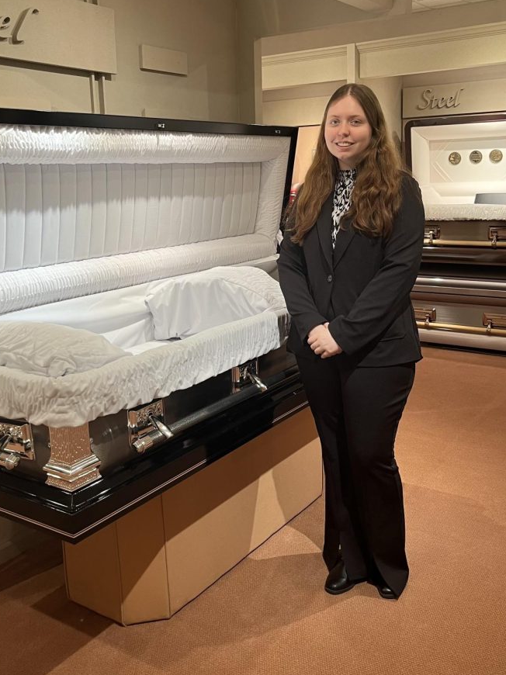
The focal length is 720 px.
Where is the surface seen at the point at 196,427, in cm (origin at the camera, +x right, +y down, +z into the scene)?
(-15, 24, 195)

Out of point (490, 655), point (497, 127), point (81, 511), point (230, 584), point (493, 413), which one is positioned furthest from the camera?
point (497, 127)

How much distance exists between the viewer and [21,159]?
197cm

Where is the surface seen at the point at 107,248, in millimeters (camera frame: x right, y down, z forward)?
(-512, -314, 2503)

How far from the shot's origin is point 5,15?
6.73ft

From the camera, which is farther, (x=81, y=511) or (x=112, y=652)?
(x=112, y=652)

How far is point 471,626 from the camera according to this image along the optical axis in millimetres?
2085

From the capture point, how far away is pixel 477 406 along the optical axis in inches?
154

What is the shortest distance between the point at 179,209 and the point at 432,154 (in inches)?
189

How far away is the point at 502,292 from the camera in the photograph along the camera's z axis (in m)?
4.59

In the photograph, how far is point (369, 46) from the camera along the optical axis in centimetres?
623

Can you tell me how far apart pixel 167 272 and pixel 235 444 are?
892 mm

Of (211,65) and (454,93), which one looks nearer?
(211,65)

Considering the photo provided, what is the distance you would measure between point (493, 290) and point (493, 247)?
0.28m

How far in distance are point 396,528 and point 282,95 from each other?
5423 mm

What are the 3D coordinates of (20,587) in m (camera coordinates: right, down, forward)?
(-0.74, 0.79, 2.33)

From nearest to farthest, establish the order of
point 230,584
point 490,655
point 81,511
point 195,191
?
point 81,511 → point 490,655 → point 230,584 → point 195,191

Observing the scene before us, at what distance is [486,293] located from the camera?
4.64 m

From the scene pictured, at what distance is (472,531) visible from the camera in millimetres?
2608

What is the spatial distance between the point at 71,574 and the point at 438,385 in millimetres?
2656

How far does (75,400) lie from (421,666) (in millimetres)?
1166

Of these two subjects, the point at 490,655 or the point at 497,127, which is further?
the point at 497,127

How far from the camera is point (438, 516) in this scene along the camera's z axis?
2.72 m
